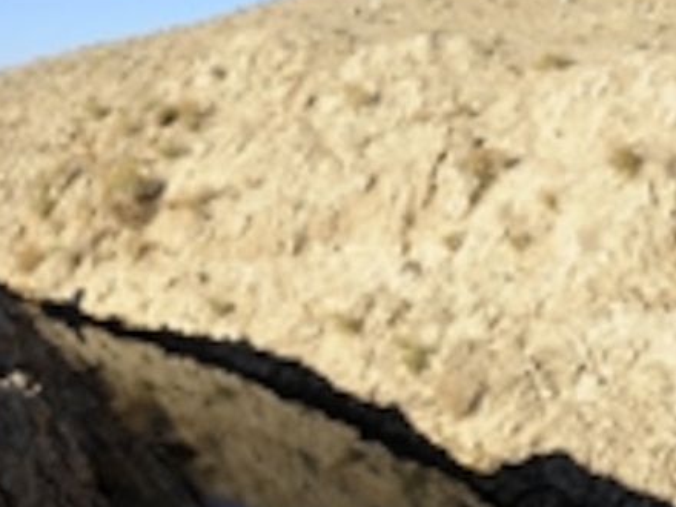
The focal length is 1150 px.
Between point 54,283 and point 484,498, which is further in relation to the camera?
point 54,283

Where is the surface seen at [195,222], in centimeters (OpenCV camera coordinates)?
(-247, -54, 1997)

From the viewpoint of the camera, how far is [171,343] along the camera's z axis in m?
18.6

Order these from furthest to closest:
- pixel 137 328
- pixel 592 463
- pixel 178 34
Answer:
pixel 178 34
pixel 137 328
pixel 592 463

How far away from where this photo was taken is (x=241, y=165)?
67.1 ft

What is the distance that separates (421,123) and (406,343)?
14.8ft

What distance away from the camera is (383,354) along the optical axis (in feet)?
52.3

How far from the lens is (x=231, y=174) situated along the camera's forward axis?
2040cm

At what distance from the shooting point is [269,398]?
16.4m

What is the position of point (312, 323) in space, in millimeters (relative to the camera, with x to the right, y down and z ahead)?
(-392, 1026, 17263)

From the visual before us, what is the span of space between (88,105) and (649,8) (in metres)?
11.7

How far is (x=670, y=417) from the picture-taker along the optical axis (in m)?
13.0

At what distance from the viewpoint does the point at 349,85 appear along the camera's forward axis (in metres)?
20.5

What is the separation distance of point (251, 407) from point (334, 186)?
14.7 ft

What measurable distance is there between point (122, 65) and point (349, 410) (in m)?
14.5

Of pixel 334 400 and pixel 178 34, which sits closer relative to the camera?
pixel 334 400

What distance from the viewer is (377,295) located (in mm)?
16915

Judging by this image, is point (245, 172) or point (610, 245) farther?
point (245, 172)

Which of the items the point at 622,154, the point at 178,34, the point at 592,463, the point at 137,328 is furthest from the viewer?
the point at 178,34

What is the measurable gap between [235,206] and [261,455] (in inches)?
251

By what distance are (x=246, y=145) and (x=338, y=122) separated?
6.21 feet

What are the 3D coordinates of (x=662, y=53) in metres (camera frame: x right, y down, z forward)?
(4.64, -2.91, 17.23)

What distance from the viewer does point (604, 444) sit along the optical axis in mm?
13130
